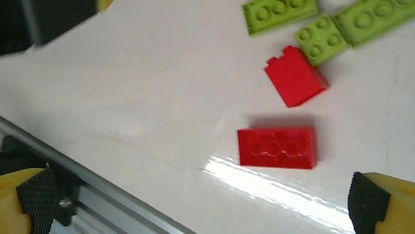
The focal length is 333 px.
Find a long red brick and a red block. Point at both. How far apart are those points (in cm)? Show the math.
Long red brick: at (278, 146), depth ≈ 27.5 cm
Red block: at (297, 77), depth ≈ 25.8 cm
Gap across the image ≈ 5.9 cm
Depth gap = 27.5 - 25.8 = 1.7 cm
Total distance = sqrt(gap across the image^2 + depth gap^2) = sqrt(5.9^2 + 1.7^2) = 6.1 cm
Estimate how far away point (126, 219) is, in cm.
39.6
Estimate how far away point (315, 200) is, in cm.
27.6
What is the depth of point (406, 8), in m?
0.238
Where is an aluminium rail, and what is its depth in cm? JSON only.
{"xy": [124, 219], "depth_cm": 39.7}
